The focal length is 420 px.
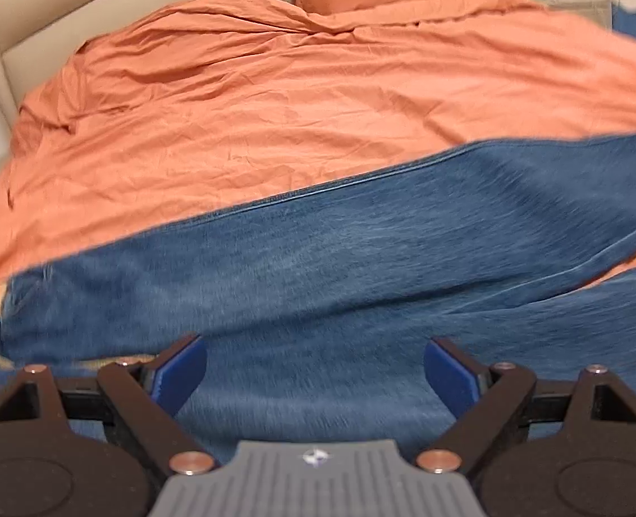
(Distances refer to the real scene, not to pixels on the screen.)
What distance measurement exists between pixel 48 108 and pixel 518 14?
134.4 centimetres

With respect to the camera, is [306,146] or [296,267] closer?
[296,267]

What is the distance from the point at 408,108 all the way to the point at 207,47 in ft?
2.24

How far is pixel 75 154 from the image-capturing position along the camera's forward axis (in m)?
0.77

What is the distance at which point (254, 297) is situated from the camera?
1.133 feet

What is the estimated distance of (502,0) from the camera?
87.5 centimetres

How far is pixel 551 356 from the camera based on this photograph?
22.5 cm

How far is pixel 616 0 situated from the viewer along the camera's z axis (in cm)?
112.3

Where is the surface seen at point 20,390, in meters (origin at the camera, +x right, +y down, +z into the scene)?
(-0.065, 0.030, 0.072)

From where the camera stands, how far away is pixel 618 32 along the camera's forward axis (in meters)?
1.18

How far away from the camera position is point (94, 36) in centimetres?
117.6

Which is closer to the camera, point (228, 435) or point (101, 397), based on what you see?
point (101, 397)

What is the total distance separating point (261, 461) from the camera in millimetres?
58

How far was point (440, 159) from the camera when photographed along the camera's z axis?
16.45 inches

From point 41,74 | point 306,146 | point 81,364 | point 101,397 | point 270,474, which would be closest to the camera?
point 270,474

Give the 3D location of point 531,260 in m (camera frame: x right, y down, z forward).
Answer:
(0.165, 0.003, 0.295)

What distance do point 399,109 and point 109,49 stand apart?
0.93 m

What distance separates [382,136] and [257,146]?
0.590 feet

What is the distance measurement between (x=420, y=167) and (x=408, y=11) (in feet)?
2.53

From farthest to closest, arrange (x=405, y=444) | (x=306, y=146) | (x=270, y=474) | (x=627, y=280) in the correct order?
(x=306, y=146) > (x=627, y=280) > (x=405, y=444) > (x=270, y=474)

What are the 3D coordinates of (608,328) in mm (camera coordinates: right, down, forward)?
(189, 47, 224)

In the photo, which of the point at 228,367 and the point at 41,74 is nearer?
the point at 228,367

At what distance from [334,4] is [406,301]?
107.0cm
